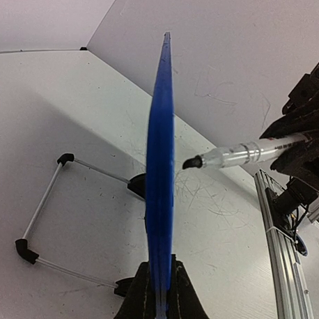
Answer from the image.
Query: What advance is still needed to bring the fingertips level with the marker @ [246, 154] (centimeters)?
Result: 2.0 centimeters ahead.
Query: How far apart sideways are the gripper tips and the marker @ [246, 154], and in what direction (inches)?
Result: About 1.3 inches right.
